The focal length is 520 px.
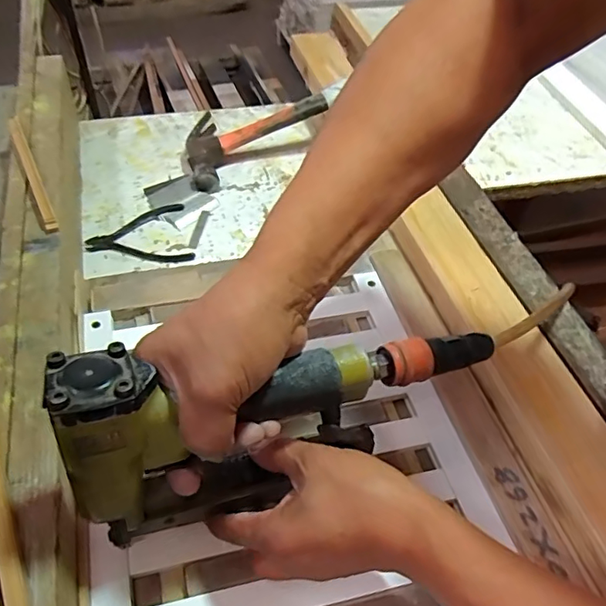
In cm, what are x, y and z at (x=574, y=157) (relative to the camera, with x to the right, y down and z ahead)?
(37.0, -19.6, 75.8)

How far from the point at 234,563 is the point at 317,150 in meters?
0.262

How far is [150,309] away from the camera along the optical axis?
1.558 feet

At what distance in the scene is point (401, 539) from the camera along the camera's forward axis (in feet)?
0.833

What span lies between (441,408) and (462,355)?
9.8 centimetres

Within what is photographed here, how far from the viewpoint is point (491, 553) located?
0.245m

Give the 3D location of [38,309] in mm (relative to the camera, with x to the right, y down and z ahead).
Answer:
(-203, 5, 392)

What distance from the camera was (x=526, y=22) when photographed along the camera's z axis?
296 mm

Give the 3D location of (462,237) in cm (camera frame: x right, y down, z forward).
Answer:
(15.4, -6.2, 52.3)

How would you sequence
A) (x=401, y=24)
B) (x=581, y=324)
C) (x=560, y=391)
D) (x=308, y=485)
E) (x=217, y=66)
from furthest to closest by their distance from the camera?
1. (x=217, y=66)
2. (x=581, y=324)
3. (x=560, y=391)
4. (x=401, y=24)
5. (x=308, y=485)

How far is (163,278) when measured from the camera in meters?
0.499

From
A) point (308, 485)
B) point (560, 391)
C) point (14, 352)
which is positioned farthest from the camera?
point (560, 391)

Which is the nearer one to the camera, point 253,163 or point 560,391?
point 560,391

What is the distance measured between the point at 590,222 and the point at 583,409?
4.570ft

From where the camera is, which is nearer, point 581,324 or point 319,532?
point 319,532

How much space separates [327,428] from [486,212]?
31.8 cm

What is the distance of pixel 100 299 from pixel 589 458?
0.416 meters

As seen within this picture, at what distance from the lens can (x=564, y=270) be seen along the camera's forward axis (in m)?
1.438

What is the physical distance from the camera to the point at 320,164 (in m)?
0.291

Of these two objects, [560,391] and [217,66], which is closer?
[560,391]

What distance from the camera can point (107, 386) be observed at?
9.36 inches

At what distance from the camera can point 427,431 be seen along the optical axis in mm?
410

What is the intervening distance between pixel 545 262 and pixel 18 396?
140.1cm
